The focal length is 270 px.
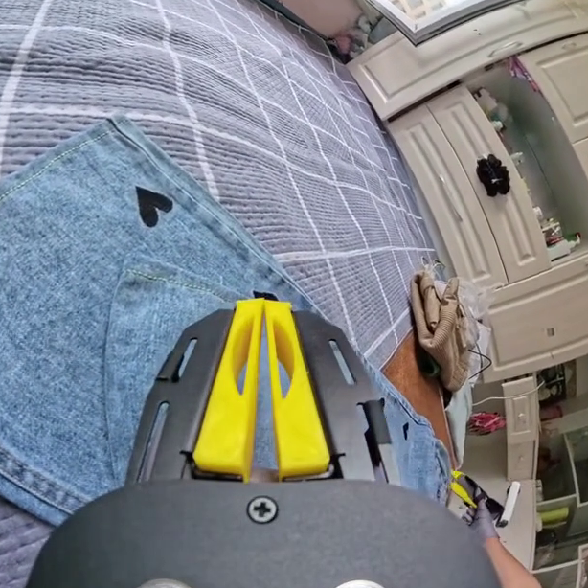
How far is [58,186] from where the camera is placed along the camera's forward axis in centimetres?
28.4

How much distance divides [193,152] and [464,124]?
10.092ft

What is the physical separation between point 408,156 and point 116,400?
132.21 inches

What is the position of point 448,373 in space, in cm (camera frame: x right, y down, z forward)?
(93.6, 46.2, 143.9)

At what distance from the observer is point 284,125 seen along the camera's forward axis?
3.269 ft

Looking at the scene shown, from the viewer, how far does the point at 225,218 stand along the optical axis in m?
0.535

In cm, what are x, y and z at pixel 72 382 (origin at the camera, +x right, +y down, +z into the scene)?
(-26.7, 10.7, 24.5)

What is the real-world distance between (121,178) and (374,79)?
3.506 meters

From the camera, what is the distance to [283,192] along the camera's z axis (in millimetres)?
790

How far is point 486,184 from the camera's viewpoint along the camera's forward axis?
2233 mm

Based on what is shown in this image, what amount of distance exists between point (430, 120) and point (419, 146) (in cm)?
33.7

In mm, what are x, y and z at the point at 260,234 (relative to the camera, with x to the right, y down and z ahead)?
(-78, -139, 613)

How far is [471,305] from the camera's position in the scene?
238.7 cm

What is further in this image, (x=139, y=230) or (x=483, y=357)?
(x=483, y=357)

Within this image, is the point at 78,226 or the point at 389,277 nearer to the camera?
the point at 78,226

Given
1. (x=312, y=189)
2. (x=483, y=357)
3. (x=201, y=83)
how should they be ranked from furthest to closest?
(x=483, y=357) > (x=312, y=189) > (x=201, y=83)

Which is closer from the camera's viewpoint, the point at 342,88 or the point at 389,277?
the point at 389,277

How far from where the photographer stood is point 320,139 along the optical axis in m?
1.258

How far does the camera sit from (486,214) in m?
2.361

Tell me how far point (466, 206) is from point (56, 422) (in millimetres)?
3278

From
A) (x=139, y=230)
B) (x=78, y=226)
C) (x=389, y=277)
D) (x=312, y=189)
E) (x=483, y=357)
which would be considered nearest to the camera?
(x=78, y=226)

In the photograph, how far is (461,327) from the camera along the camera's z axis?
169.2 cm

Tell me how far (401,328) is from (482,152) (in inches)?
94.39
